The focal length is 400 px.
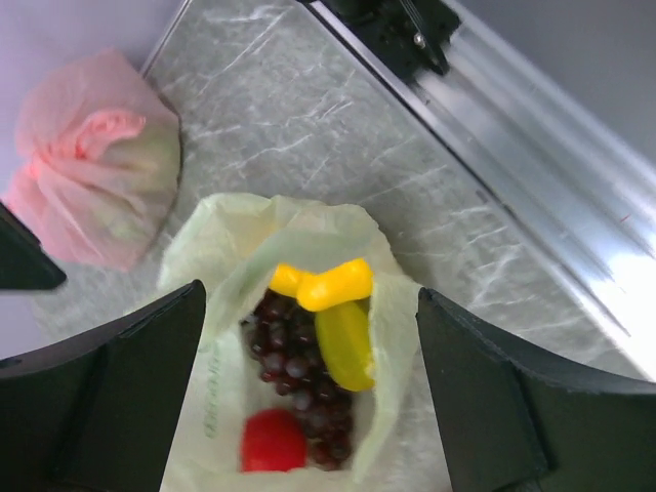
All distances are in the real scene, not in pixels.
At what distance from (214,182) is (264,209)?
0.134 meters

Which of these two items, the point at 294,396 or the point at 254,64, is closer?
the point at 294,396

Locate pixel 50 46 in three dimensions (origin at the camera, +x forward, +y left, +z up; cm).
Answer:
(52.8, 36.7, 26.9)

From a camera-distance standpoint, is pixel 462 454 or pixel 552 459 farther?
pixel 462 454

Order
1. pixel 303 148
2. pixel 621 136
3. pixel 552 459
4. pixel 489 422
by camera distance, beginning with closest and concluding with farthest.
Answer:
pixel 552 459 → pixel 489 422 → pixel 621 136 → pixel 303 148

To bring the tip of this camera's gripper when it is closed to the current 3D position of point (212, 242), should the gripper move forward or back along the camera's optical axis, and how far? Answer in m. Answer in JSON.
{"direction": "forward", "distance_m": 0.210}

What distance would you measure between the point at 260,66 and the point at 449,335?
0.439m

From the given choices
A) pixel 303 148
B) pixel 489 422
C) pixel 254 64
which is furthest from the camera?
pixel 254 64

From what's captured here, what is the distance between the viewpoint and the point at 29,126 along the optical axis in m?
0.441

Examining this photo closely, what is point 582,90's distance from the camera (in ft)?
0.998

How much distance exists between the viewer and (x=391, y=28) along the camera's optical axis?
37.1cm

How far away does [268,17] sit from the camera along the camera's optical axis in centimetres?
45.9

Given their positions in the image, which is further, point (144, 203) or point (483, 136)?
point (144, 203)

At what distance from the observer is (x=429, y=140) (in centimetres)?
36.4

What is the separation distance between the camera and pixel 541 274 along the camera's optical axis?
1.049 feet

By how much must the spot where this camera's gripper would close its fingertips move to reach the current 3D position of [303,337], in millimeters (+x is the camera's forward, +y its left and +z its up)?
(225, 15, -65)

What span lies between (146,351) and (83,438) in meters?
0.028

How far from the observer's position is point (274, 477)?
296mm

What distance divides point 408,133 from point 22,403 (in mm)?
362

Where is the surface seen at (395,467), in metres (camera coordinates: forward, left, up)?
(0.382, -0.066, -0.211)

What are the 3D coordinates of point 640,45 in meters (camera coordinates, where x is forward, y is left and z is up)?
(0.287, -0.226, 0.146)

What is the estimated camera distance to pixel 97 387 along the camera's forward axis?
0.081 m

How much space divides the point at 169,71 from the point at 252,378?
42.4 cm

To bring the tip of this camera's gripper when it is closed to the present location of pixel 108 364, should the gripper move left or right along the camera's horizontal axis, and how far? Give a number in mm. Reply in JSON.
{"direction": "left", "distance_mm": 41}

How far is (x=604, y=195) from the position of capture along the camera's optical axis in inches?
11.73

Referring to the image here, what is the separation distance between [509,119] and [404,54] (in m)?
0.114

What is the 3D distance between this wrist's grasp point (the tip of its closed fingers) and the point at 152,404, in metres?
0.064
